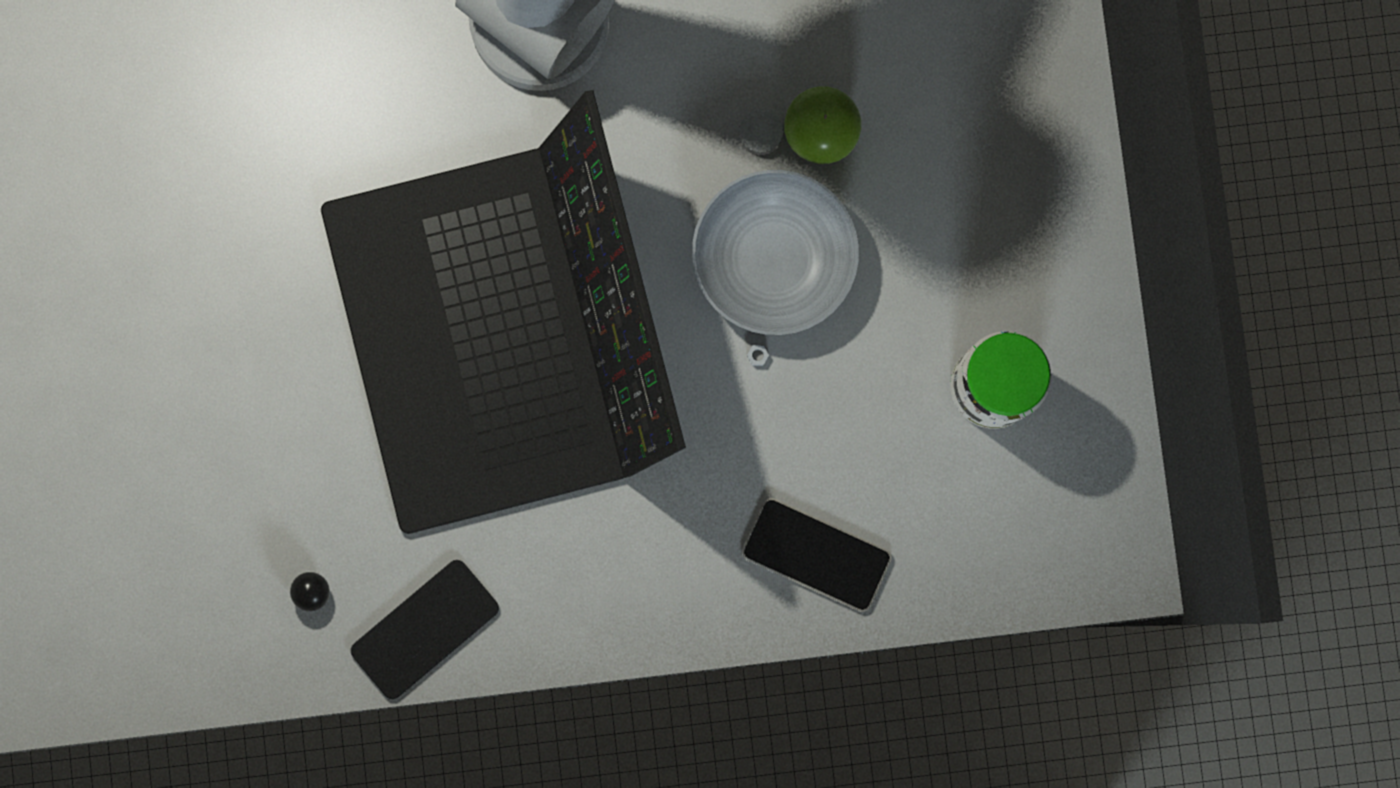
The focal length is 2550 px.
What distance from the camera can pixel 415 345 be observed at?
2.58 meters

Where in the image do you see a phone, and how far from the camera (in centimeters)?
(424,629), 256.2 centimeters

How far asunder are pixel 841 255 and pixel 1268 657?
1.23 m

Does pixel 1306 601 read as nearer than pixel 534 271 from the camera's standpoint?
No

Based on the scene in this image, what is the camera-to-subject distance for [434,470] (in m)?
2.57

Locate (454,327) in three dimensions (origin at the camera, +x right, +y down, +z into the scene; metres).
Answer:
(-0.249, -0.067, 2.587)

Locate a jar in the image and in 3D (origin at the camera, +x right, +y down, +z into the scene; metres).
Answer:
(1000, 380), at (0.291, -0.013, 2.473)

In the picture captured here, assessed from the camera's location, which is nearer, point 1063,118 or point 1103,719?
point 1063,118

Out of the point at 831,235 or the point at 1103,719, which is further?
the point at 1103,719

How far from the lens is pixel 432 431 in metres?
2.58

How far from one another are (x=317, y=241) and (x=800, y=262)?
494 mm

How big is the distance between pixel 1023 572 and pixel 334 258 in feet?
2.52

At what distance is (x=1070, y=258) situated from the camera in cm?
261.6

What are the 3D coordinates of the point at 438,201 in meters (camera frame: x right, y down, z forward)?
(-0.267, -0.196, 2.600)

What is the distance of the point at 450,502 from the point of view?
257.1 centimetres

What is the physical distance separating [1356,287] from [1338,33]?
1.187 ft

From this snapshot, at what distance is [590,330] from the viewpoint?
257.0cm

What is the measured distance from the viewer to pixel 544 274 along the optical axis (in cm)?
259.3

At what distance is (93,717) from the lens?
2.56 metres
